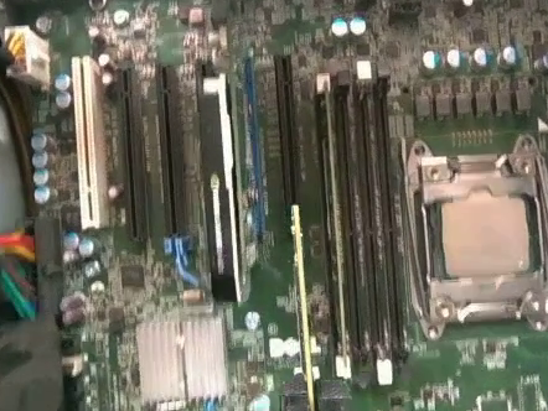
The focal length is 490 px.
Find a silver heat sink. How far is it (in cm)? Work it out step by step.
Pixel: (181, 363)
Edges: (177, 313), (187, 402)
Apparent span = √((187 − 177)² + (402 − 313)²) = 90 px
True span ≈ 4.6 cm
Depth = focal length × true span / apparent span = 490 × 4.6 / 90 = 25.0 cm
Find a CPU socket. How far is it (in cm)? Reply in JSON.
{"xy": [481, 242], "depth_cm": 24.9}
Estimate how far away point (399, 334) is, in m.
0.25
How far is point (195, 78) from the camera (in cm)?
26.0
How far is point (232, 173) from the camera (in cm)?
18.8
